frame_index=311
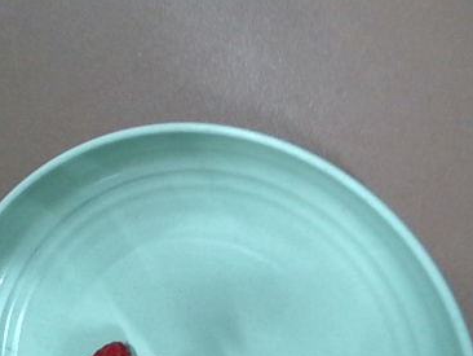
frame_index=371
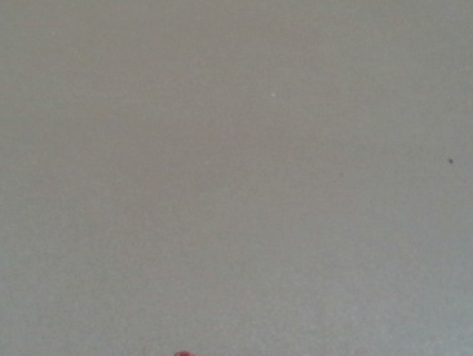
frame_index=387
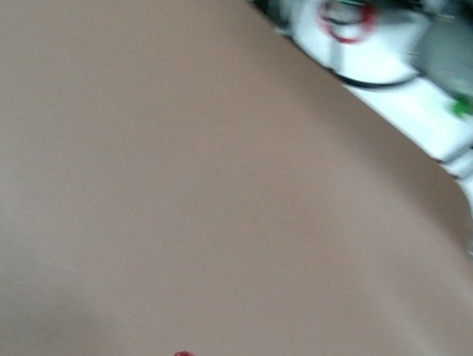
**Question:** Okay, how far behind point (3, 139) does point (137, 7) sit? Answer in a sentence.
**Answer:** It's 6.4 centimeters deeper.

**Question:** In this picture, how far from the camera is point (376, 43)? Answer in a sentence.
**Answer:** Point (376, 43) sits about 43.7 centimeters away.

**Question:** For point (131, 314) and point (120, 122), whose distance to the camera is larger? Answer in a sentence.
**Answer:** Point (120, 122) is further.

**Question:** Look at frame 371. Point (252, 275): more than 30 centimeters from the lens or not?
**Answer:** No.

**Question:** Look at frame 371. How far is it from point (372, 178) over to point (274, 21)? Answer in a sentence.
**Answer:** That's roughly 9.8 centimeters.

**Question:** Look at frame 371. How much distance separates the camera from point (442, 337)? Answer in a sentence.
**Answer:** Its depth is about 18.4 centimeters.

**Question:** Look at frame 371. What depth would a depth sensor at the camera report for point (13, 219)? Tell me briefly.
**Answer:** Estimated at 18.7 centimeters.

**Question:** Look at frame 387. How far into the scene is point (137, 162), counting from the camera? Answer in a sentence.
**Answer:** The camera is 33.1 centimeters from point (137, 162).

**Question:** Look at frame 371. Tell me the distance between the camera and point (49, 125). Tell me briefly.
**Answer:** 21.1 centimeters, roughly.

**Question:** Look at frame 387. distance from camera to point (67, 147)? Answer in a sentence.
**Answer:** It's roughly 32.3 centimeters from the lens.

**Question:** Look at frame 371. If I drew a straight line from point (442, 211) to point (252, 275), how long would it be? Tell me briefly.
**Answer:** Estimated: 8.8 centimeters.

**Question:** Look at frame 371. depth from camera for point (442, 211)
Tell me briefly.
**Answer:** 21.3 centimeters or so.

